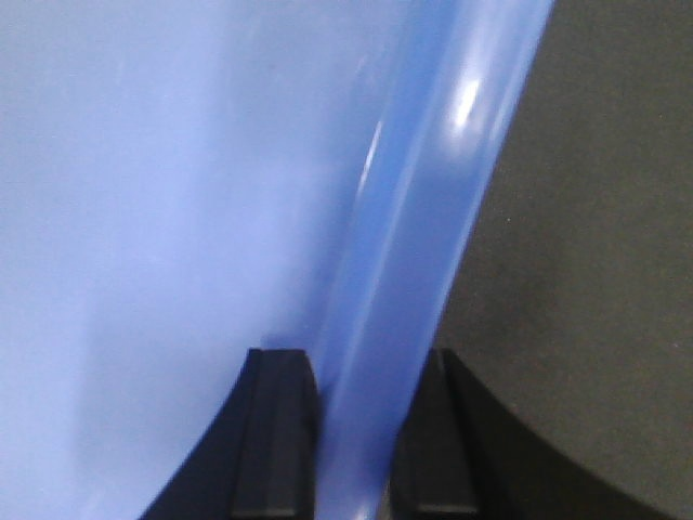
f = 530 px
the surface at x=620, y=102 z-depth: 31.6 cm.
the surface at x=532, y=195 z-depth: 31.1 cm.
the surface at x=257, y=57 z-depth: 12.5 cm.
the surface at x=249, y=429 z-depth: 8.4 cm.
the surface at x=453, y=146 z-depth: 9.6 cm.
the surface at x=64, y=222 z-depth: 12.9 cm.
